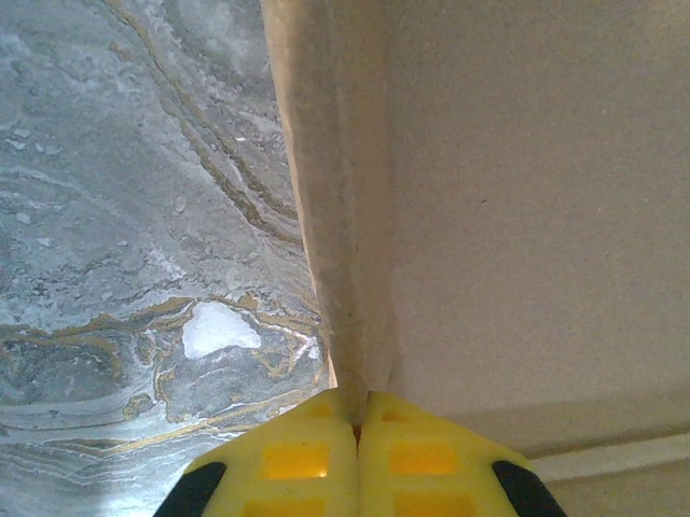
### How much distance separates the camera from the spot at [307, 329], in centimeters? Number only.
12.6

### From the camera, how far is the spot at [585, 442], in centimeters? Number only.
15.5

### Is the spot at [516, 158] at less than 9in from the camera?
Yes.

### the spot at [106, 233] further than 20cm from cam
No.

